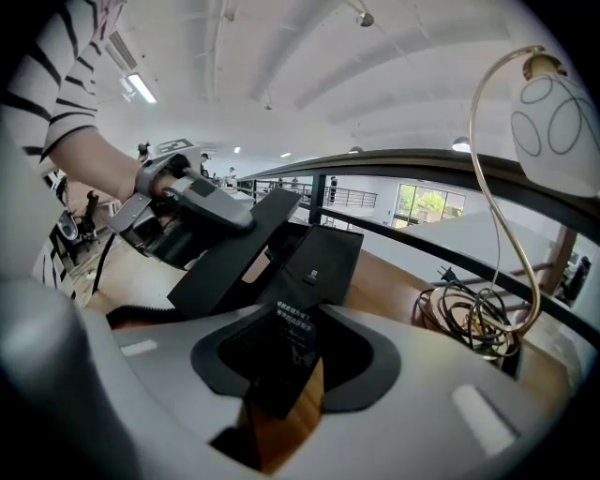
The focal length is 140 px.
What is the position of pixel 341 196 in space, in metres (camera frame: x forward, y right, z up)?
(5.828, 1.884, 1.795)

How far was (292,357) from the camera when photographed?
0.294ft

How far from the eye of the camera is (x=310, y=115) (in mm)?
3892

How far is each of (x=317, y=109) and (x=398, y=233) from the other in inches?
211.72

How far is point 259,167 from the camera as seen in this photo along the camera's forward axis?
481.4cm

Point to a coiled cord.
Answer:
(141, 315)

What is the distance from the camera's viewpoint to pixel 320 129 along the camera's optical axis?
13.909 ft

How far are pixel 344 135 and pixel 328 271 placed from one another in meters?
6.177

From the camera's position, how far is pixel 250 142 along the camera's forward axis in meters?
3.955

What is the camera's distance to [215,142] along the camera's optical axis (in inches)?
144.16

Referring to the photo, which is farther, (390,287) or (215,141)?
(215,141)

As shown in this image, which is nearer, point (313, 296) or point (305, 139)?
point (313, 296)

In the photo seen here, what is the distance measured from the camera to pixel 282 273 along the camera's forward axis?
120 mm

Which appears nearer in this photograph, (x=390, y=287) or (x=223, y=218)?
(x=223, y=218)

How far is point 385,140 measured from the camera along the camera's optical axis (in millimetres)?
4154

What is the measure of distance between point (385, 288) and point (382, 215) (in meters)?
6.805

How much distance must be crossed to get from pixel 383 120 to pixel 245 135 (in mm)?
4419

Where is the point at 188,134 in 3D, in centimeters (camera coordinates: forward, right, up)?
(311.0, -330.6, 315.4)
